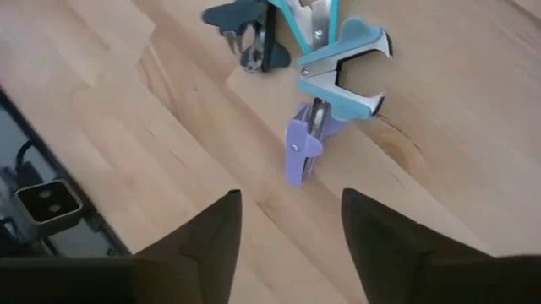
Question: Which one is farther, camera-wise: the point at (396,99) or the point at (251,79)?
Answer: The point at (251,79).

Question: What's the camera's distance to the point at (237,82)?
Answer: 0.198 meters.

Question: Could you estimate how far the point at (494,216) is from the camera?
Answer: 0.159 meters.

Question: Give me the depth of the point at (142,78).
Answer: 0.234 meters.

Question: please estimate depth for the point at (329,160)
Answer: 0.182 meters.

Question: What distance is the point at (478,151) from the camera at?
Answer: 0.157 meters.

